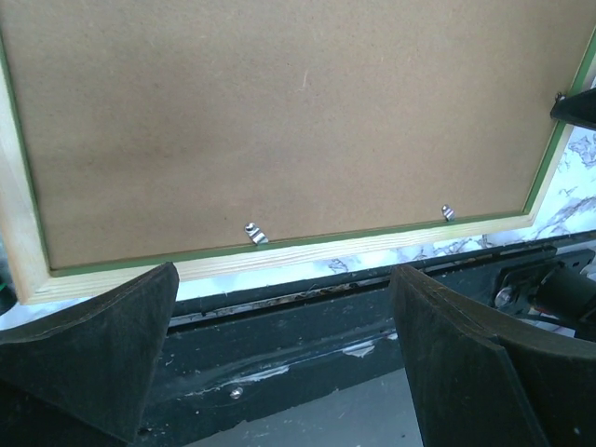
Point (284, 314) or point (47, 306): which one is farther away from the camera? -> Point (284, 314).
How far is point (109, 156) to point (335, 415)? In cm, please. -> 35.4 cm.
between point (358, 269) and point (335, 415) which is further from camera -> Point (335, 415).
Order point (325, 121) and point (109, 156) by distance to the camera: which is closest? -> Point (109, 156).
